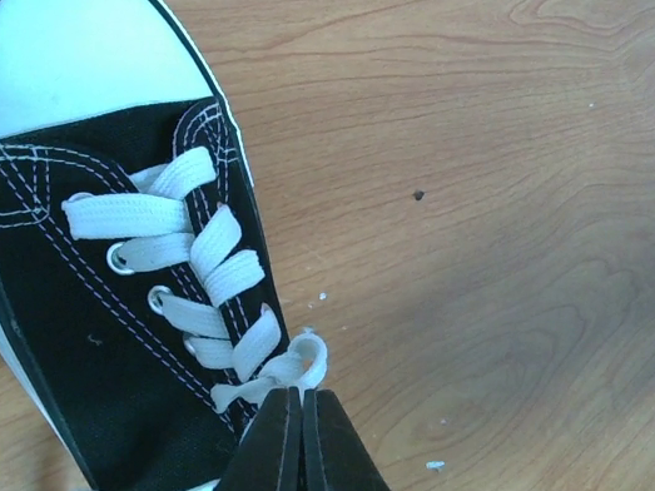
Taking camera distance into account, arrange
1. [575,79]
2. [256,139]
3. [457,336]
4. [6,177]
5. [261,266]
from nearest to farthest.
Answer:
[6,177], [261,266], [256,139], [457,336], [575,79]

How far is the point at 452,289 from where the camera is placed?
24.1 centimetres

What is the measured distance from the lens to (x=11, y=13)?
0.12m

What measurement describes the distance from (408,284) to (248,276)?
0.377ft

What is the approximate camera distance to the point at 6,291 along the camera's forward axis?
123 mm

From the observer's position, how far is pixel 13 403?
14.5 cm

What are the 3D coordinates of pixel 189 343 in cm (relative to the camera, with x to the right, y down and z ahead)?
(-3.7, 2.7, 13.1)

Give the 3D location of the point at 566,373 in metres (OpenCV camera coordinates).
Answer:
(0.131, 0.070, 0.275)

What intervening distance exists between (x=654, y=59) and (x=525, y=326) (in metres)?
0.25

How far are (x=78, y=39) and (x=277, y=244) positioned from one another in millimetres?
100

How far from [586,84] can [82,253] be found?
0.32 metres

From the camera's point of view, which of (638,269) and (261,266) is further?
(638,269)

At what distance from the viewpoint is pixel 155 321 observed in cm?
13.2

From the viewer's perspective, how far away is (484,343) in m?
0.25

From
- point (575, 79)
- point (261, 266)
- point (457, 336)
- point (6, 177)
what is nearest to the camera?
point (6, 177)

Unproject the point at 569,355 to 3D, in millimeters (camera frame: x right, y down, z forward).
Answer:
(134, 61, 278)

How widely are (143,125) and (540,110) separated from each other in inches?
9.54

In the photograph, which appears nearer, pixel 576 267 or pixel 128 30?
pixel 128 30

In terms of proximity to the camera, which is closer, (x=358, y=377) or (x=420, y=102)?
(x=358, y=377)

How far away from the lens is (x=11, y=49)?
0.399 feet

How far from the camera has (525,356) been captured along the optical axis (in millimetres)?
261

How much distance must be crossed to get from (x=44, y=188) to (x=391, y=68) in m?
0.17

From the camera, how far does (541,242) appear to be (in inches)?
10.96
